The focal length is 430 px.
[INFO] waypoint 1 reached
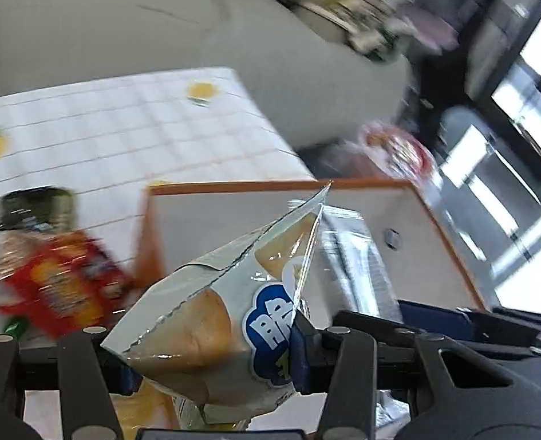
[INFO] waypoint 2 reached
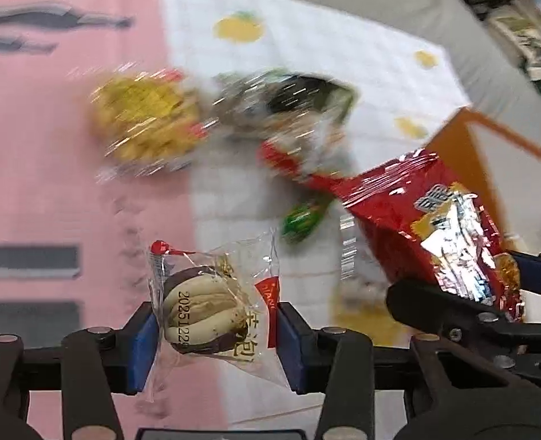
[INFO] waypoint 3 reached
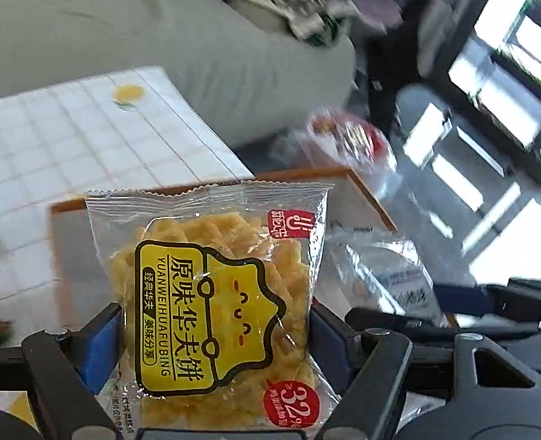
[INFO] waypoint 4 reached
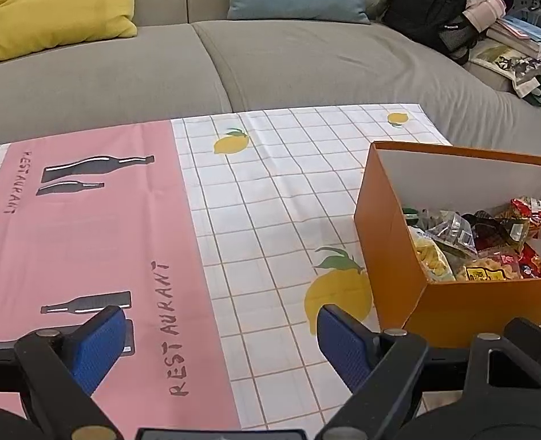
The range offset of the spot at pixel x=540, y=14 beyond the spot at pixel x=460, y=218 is 72 cm.
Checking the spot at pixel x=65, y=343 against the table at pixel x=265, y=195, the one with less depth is the spot at pixel x=65, y=343.
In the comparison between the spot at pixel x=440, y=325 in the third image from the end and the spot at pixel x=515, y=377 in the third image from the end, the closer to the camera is the spot at pixel x=515, y=377 in the third image from the end.
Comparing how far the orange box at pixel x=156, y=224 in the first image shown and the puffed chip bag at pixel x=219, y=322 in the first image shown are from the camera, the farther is the orange box.
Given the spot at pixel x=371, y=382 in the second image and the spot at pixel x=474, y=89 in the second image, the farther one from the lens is the spot at pixel x=474, y=89 in the second image.
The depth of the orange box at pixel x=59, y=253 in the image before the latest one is 25 cm.
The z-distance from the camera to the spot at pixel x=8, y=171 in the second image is 26 cm.
